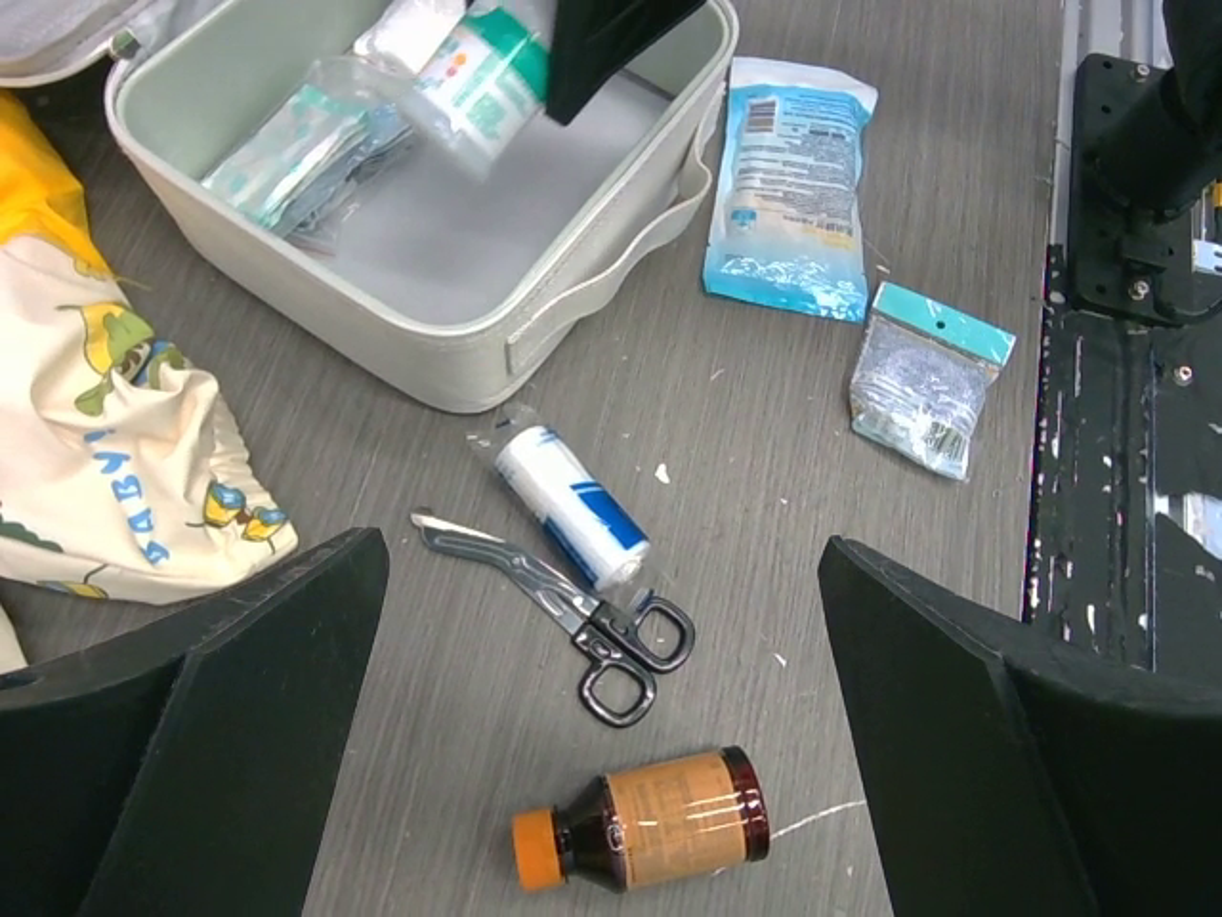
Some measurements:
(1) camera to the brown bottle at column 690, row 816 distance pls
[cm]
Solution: 28.8 centimeters
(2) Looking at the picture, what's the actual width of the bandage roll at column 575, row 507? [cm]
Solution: 3.2 centimeters
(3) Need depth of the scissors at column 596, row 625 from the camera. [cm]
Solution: 34.9 centimeters
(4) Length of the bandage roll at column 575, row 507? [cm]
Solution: 8.5 centimeters
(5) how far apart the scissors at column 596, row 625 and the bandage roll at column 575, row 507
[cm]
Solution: 5.7 centimeters
